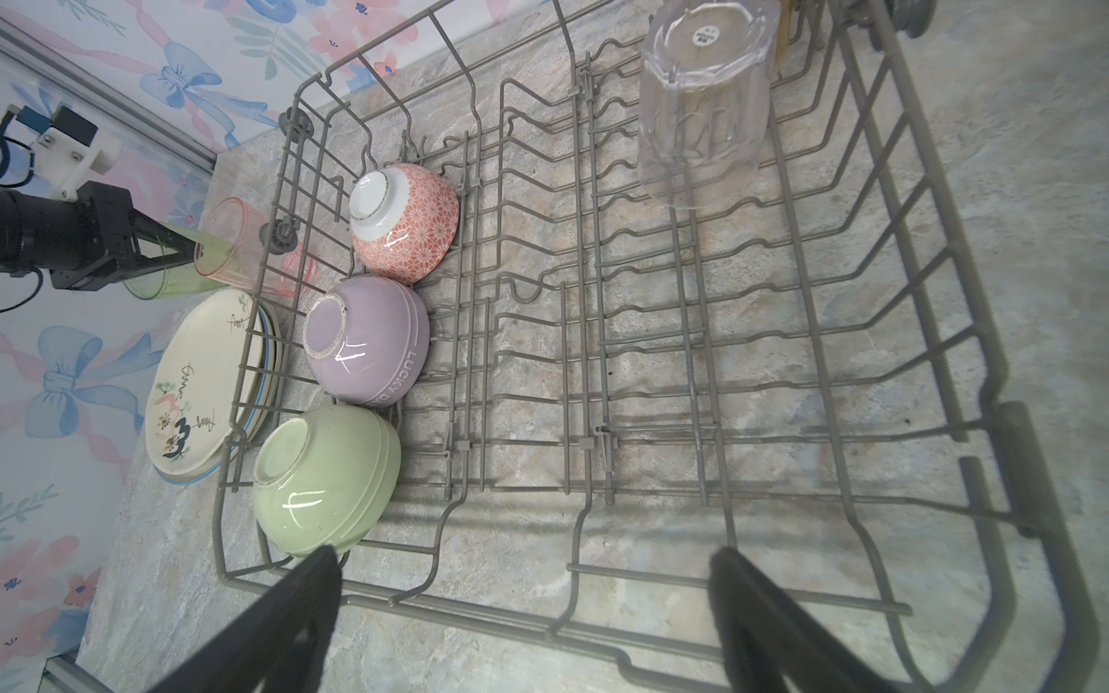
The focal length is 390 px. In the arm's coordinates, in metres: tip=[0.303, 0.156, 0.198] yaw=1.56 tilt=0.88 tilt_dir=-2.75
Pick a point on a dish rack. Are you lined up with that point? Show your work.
Dish rack: at (695, 381)
Where the gripper would land if lowered vertically: (641, 514)
Offset right in the picture ≈ 0.042 m
Offset up in the picture ≈ 0.077 m
Picture right, in the arm's axes = (cos(yaw), sin(yaw)) = (cos(1.56), sin(1.56)) = (0.011, 1.000)
Picture up, in the arm's axes = (-sin(yaw), cos(yaw)) = (-1.000, 0.011)
Move = offset right × picture right + offset up × picture up = 0.042 × (0.011, 1.000) + 0.077 × (-1.000, 0.011) = (-0.077, 0.043) m
New position = tip + move = (0.303, 0.156) + (-0.077, 0.043) = (0.226, 0.199) m
Length of the move = √((-0.077)² + 0.043²) = 0.088 m
Lined up (within 0.02 m)? 0.088 ≥ 0.02, so no
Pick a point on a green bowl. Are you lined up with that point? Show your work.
Green bowl: at (329, 458)
Where the gripper would land if lowered vertically: (641, 514)
Offset right in the picture ≈ -0.200 m
Offset up in the picture ≈ 0.035 m
Picture right, in the arm's axes = (cos(yaw), sin(yaw)) = (cos(1.56), sin(1.56)) = (0.011, 1.000)
Picture up, in the arm's axes = (-sin(yaw), cos(yaw)) = (-1.000, 0.011)
Move = offset right × picture right + offset up × picture up = -0.200 × (0.011, 1.000) + 0.035 × (-1.000, 0.011) = (-0.037, -0.200) m
New position = tip + move = (0.303, 0.156) + (-0.037, -0.200) = (0.266, -0.044) m
Length of the move = √((-0.037)² + (-0.200)²) = 0.203 m
Lined up (within 0.02 m)? 0.203 ≥ 0.02, so no
